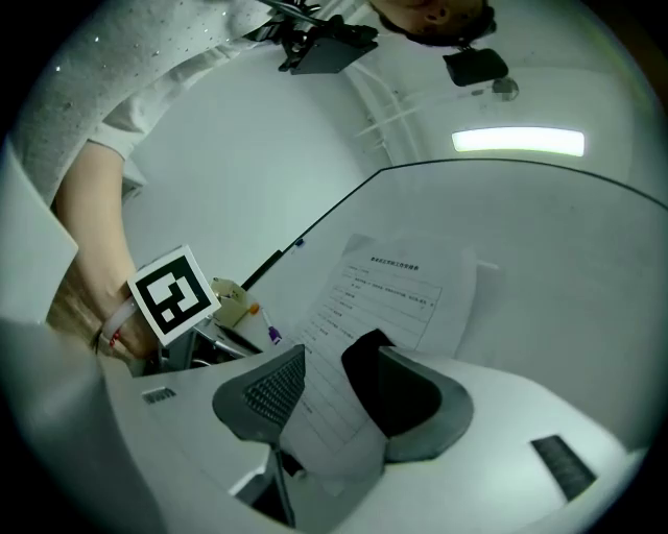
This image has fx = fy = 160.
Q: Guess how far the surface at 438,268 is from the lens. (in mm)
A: About 190 millimetres.
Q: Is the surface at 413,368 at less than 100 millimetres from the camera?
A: Yep.
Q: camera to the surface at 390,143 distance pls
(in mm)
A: About 1969 millimetres.
